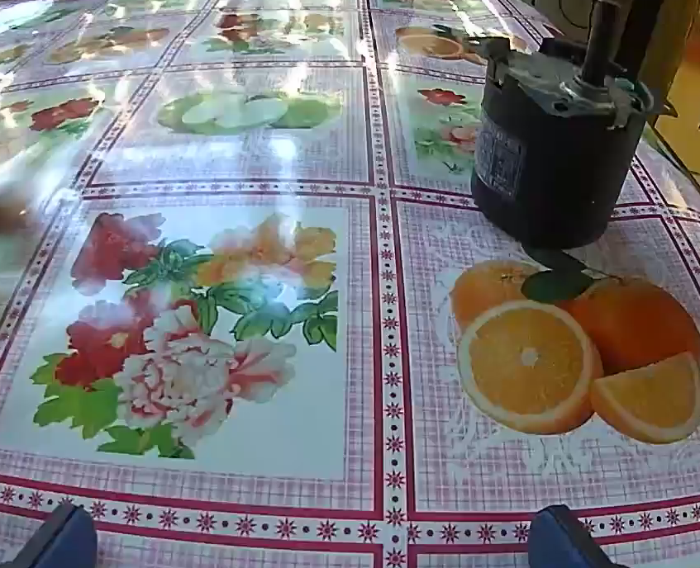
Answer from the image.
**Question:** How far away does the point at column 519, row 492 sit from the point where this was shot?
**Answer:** It's about 11.2 cm away.

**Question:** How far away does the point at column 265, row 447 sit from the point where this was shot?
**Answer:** It's about 11.6 cm away.

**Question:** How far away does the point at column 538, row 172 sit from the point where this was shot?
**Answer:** It's about 15.5 cm away.

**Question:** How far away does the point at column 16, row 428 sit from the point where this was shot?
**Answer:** It's about 11.3 cm away.

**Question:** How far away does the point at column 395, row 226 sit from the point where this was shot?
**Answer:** It's about 17.5 cm away.

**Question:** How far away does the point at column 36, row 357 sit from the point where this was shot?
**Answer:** It's about 12.9 cm away.

